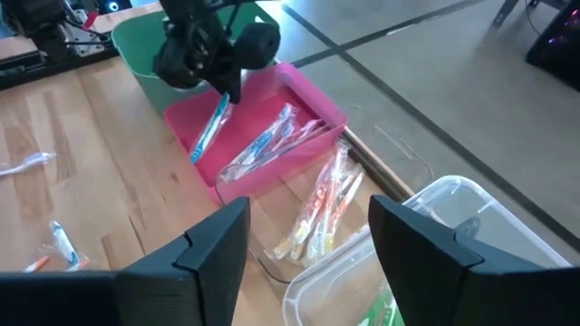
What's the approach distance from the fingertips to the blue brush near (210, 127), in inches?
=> 12.5 in.
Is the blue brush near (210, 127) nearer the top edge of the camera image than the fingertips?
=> Yes.
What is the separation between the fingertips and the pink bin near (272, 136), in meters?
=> 0.412 m.
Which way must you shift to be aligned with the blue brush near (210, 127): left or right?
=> Left.
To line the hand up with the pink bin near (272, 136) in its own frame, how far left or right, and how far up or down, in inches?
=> Left by 1.6 in, down by 3.4 in.
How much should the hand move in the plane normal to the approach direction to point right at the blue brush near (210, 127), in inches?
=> Left by 4.8 in, down by 1.9 in.
